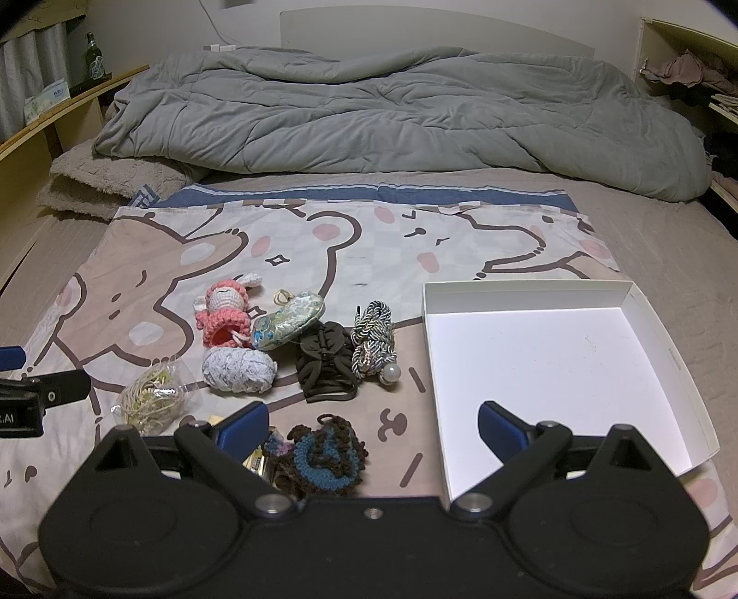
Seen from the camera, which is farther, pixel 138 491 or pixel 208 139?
pixel 208 139

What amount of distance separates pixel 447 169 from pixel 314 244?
0.393 m

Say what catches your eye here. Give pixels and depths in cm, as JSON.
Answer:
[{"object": "brocade pouch", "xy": [288, 320], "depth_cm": 32.8}, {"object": "pearl", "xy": [390, 373], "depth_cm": 33.7}, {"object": "white yarn ball", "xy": [238, 369], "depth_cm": 31.9}, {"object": "pink crochet doll", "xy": [226, 314], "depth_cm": 34.8}, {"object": "empty white box", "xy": [544, 364], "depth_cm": 35.9}]

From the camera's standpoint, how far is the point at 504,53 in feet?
2.558

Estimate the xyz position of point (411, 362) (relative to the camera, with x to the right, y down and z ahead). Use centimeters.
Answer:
(3.8, 4.6, 37.5)

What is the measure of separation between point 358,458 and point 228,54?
1.064 meters

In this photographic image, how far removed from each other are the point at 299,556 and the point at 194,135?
812 millimetres

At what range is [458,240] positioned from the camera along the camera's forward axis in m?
0.514

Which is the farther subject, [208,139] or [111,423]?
[208,139]

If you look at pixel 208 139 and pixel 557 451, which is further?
pixel 208 139

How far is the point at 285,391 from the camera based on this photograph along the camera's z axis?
0.345 metres

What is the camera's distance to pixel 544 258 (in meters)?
0.482

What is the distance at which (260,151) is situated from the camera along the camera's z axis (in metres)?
0.666

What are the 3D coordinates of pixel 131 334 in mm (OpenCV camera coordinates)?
(-345, 20, 392)

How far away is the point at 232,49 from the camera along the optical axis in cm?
77.3

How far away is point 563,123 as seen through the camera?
701 millimetres

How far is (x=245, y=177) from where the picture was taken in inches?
28.32

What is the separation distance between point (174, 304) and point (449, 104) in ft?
2.415
